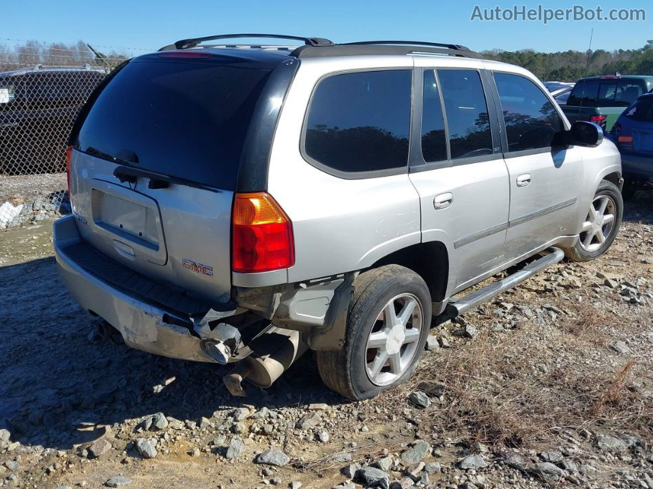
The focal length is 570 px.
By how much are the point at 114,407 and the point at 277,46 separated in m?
2.37

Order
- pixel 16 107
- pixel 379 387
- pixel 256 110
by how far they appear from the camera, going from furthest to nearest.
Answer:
1. pixel 16 107
2. pixel 379 387
3. pixel 256 110

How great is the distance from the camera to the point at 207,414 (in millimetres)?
3270

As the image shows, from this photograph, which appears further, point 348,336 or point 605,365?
point 605,365

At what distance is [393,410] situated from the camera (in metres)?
3.34

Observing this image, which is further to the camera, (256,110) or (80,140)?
(80,140)

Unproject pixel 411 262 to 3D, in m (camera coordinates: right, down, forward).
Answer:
(0.55, 0.11, 3.71)

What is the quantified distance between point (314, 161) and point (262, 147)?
0.30 metres

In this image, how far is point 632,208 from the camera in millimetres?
7974

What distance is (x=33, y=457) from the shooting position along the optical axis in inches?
114

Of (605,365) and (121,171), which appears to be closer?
(121,171)

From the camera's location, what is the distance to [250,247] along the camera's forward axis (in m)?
2.58

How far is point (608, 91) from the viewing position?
11.3 metres

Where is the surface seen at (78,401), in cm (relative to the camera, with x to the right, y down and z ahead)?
(-144, 91, 332)

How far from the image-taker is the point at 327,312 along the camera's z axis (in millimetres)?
2930

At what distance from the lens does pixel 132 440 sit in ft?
9.96

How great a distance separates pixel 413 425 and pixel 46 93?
833 centimetres

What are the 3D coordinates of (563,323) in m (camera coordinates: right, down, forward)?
(1.82, 0.61, 4.41)

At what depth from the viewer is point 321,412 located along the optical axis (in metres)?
3.30

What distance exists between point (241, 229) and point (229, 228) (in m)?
0.06

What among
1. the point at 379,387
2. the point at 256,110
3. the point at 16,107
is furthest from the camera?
the point at 16,107

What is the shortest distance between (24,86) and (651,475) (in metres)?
9.47

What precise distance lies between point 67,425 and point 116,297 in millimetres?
847
